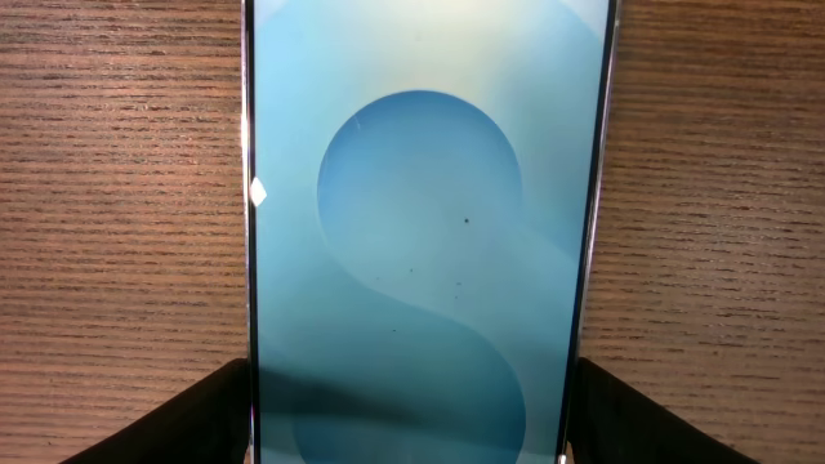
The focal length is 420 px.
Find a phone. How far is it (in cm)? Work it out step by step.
Position in the image: (426, 102)
Edge pixels: (246, 232), (593, 232)
Span in pixels = 593 - 246 = 347 px
True span ≈ 7.2 cm
Distance = focal length * true span / span in pixels = 420 * 7.2 / 347 = 8.7 cm
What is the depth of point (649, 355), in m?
0.100
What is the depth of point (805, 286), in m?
0.098
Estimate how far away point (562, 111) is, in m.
0.082
